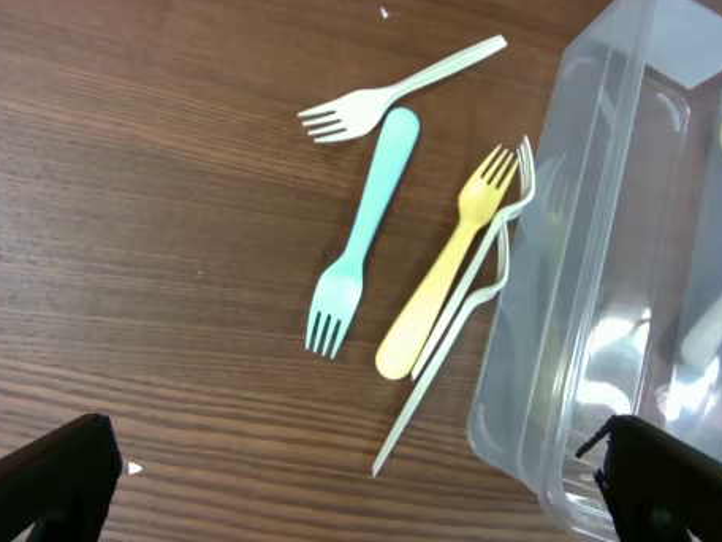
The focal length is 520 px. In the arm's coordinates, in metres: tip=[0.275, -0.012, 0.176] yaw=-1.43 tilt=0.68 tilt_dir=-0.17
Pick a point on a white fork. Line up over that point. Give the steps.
White fork: pixel (339, 121)
Spot straight below the gripper: (275, 384)
Error right in the image ~ 0.032 m
Error up in the image ~ 0.154 m
Image right, in the arm's axes = (cos(yaw), sin(yaw)) = (cos(-1.43), sin(-1.43)) = (0.140, -0.990)
Image up, in the arm's axes = (-sin(yaw), cos(yaw)) = (0.990, 0.140)
Move = error right * image right + error up * image up = 0.032 * (0.140, -0.990) + 0.154 * (0.990, 0.140) = (0.157, -0.010) m
New position = tip + move = (0.275, -0.012) + (0.157, -0.010) = (0.432, -0.022) m
Length of the move = sqrt(0.157**2 + (-0.010)**2) = 0.157 m
Already lined up (within 0.02 m)? 0.157 >= 0.02, so no
